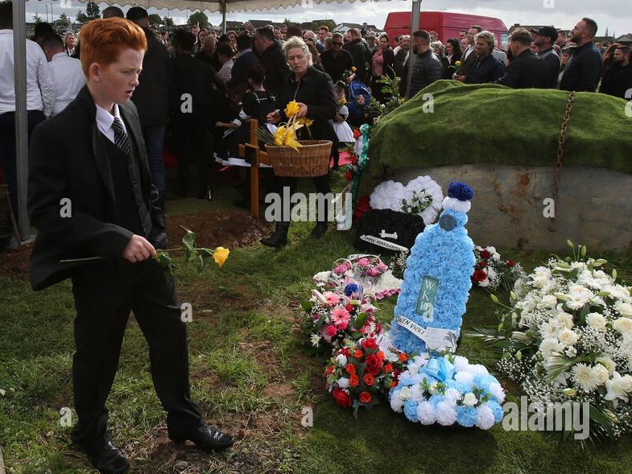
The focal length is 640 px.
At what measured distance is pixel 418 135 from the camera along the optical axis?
7.02m

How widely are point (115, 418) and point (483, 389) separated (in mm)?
2201

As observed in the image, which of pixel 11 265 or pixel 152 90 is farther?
pixel 152 90

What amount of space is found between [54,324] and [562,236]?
5.00 meters

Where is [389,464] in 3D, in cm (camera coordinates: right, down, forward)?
(40, 124, 346)

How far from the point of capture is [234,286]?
5852mm

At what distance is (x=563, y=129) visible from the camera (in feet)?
21.3

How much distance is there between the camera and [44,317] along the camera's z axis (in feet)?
16.6

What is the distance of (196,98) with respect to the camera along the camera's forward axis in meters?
8.52

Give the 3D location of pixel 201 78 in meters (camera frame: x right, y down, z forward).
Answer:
(-1.52, -2.10, 8.48)

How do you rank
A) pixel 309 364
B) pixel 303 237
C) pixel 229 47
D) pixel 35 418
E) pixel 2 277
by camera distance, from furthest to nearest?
pixel 229 47 → pixel 303 237 → pixel 2 277 → pixel 309 364 → pixel 35 418

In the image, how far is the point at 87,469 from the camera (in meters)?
3.33

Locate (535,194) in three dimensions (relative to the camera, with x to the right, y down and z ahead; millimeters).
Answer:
(2292, -444, 6696)

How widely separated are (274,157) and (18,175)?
103 inches

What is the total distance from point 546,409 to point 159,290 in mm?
2447

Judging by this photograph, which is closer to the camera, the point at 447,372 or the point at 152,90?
the point at 447,372

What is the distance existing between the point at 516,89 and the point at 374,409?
482cm

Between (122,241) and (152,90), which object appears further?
(152,90)

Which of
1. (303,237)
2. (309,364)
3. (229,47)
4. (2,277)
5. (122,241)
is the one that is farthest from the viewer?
(229,47)

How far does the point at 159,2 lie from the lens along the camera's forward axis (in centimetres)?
1319

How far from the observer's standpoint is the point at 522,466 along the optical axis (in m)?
3.51

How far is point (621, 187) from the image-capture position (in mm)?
6413

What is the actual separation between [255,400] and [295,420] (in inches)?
12.0
